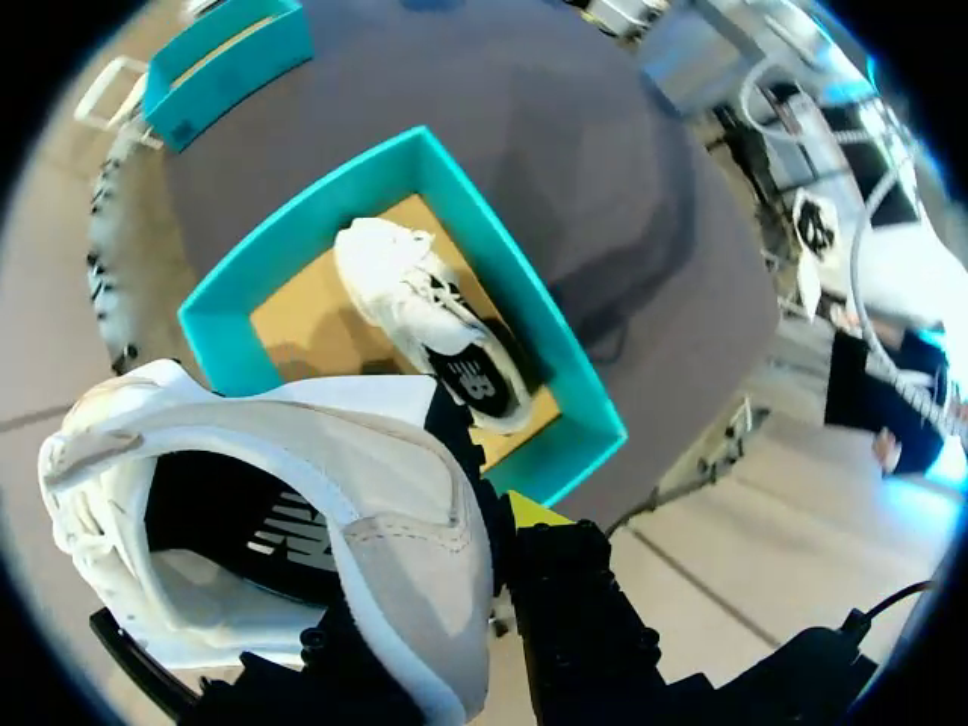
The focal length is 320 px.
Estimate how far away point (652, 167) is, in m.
0.437
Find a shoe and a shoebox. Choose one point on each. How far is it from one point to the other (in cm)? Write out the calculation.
Shoe: pixel (401, 288), depth ≈ 28.9 cm
Shoebox: pixel (269, 318), depth ≈ 34.3 cm
Difference across the image ≈ 19.7 cm
Depth difference = 34.3 − 28.9 = 5.4 cm
Straight-line distance = √(difference across the image² + depth difference²) = √(19.7² + 5.4²) = 20.4 cm
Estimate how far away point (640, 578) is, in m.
0.971
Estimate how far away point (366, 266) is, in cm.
29.4
